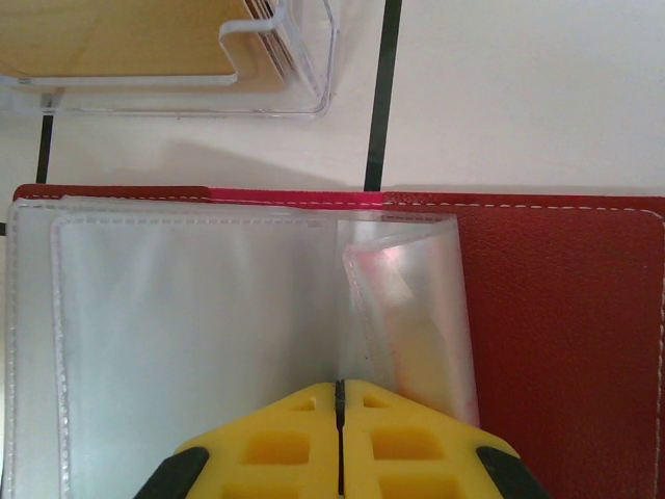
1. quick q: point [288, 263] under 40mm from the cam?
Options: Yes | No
No
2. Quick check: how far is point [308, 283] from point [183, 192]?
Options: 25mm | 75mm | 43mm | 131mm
43mm
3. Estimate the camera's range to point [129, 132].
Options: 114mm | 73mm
114mm
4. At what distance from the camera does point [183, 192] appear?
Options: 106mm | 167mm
106mm
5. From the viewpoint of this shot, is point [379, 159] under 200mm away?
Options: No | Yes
Yes
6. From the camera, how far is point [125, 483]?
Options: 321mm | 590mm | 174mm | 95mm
95mm
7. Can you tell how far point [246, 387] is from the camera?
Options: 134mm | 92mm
92mm
